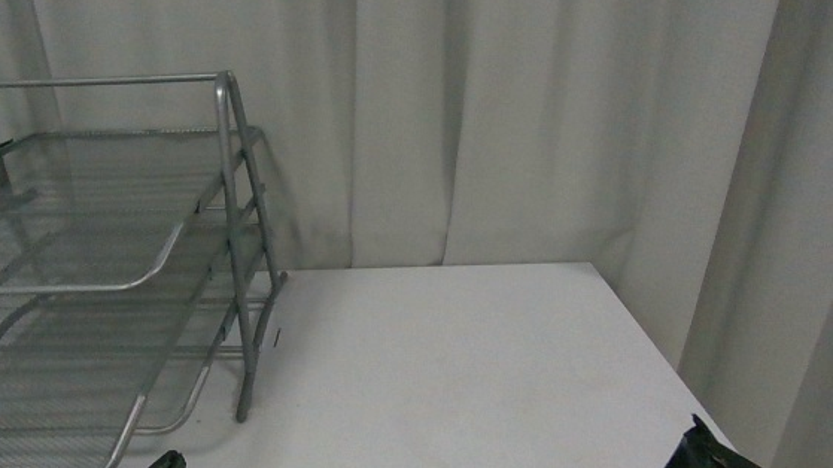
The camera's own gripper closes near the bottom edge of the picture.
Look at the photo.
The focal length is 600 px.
the rack at (234,255) distance (gripper tips) = 16.7 inches.
